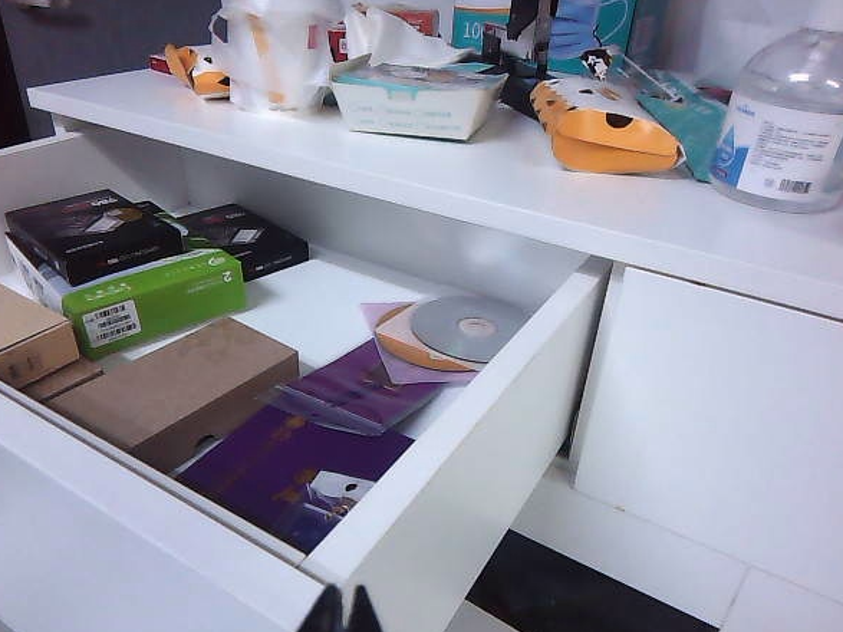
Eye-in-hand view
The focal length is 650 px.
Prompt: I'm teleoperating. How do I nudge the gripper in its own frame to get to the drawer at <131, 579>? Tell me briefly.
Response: It's 9.4 cm left, 12.2 cm down and 9.8 cm forward.

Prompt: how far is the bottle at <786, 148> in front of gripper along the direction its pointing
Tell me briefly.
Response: The bottle at <786, 148>: 34.9 cm.

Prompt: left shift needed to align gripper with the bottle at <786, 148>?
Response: nope

